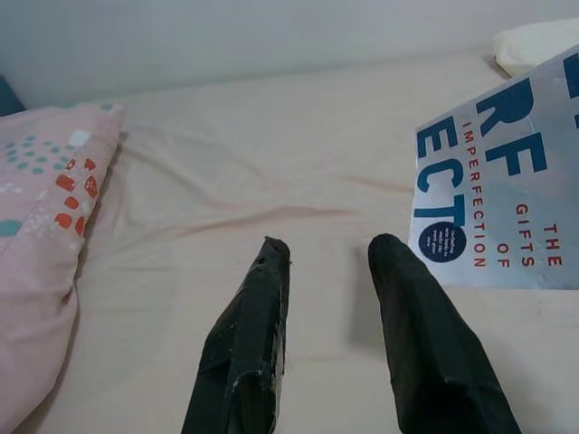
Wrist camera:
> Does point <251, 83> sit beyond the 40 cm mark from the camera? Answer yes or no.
yes
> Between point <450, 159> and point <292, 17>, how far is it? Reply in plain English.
Point <450, 159> lies at a distance from point <292, 17> of about 72.9 cm.
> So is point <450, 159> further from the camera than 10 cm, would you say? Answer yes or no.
yes
